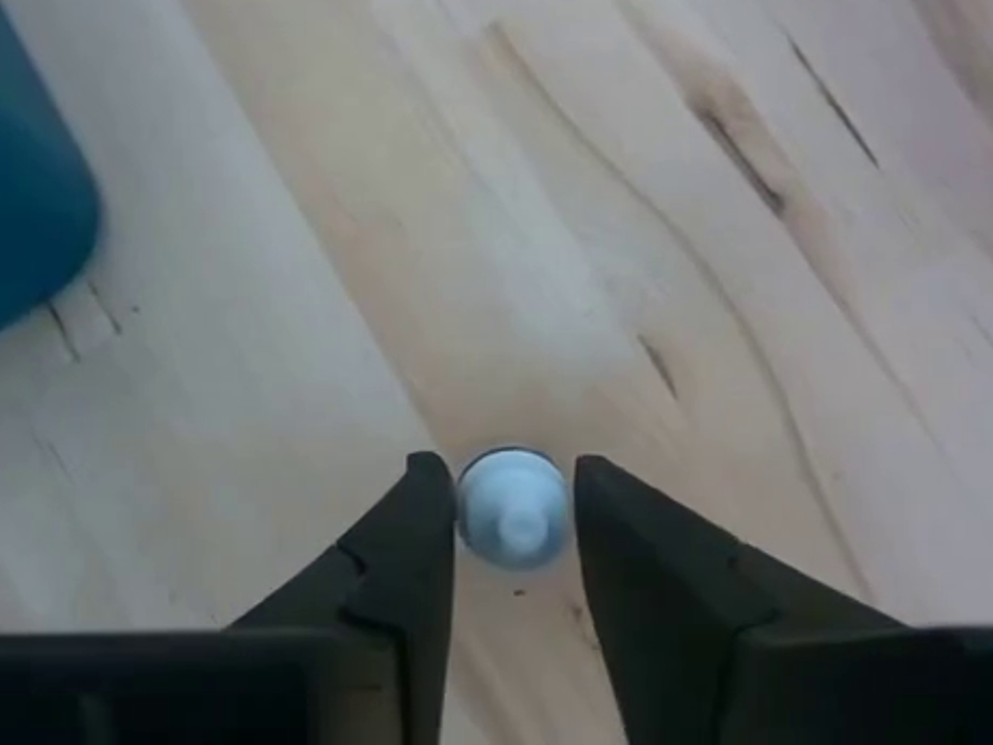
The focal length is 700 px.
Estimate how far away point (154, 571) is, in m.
0.14
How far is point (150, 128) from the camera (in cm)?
14.6
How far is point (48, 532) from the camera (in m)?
0.14
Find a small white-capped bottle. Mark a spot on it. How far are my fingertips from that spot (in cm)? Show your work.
Where the fingertips would meet: pixel (514, 480), depth ≈ 10.9 cm
Small white-capped bottle: pixel (514, 489), depth ≈ 9.6 cm
Forward = object depth − fingertip depth = 9.6 − 10.9 = -1.3 cm
Right of the fingertips ≈ -0.1 cm
Down from the fingertips ≈ -0.1 cm
Distance = √(forward² + right² + down²) = √((-1.3)² + (-0.1)² + (-0.1)²) = 1.3 cm
